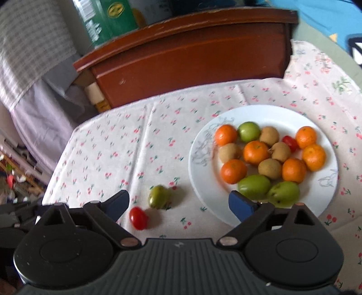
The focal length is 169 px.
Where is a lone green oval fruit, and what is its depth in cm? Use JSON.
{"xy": [158, 196], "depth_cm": 19.2}
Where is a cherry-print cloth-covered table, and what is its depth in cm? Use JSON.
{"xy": [117, 154], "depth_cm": 29.1}
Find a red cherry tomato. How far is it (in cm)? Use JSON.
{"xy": [138, 218], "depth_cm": 18.4}
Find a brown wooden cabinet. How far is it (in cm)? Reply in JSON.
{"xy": [188, 61], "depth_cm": 30.4}
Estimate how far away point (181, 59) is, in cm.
30.2
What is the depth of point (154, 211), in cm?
20.0
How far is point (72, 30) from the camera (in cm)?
47.9
